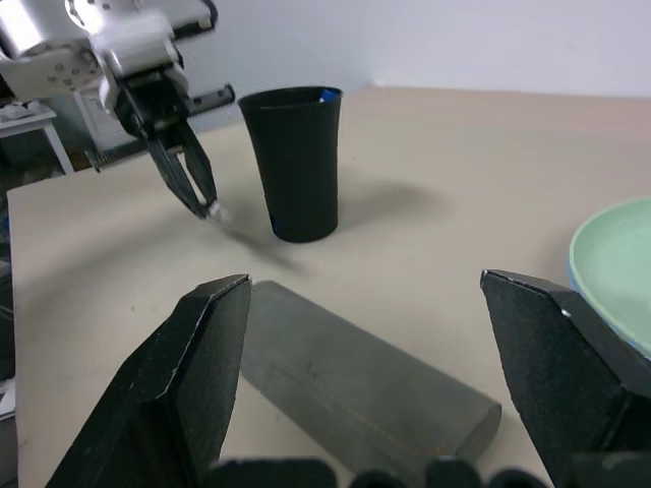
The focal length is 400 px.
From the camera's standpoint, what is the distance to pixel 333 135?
0.31 metres

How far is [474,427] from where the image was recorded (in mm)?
145

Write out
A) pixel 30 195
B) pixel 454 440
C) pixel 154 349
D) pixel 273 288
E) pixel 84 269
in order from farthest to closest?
1. pixel 30 195
2. pixel 84 269
3. pixel 273 288
4. pixel 454 440
5. pixel 154 349

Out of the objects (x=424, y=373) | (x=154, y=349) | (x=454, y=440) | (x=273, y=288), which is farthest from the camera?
(x=273, y=288)

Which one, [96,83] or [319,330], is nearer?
[319,330]

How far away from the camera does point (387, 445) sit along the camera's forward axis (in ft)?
0.47

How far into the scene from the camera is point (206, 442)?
70 millimetres

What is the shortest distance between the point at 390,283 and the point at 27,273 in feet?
1.07

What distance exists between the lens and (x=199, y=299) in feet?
0.26

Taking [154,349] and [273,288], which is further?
[273,288]

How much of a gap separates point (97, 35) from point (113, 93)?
0.04 meters

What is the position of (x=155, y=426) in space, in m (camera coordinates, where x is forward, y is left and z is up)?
(0.059, 0.025, -0.027)

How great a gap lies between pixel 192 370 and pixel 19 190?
0.67m

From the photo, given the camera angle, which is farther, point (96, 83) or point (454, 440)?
point (96, 83)

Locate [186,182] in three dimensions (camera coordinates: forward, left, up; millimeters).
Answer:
(284, 96, 44)

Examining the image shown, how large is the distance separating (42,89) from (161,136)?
0.391ft

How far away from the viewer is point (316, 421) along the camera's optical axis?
0.17m

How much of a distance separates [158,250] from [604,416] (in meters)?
0.36

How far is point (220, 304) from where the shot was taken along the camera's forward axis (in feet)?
0.26

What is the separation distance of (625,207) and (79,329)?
1.214 ft

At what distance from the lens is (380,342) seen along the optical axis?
190 millimetres

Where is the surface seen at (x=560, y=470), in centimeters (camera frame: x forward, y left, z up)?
(7.0, -4.2, -4.0)

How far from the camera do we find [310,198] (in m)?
0.32
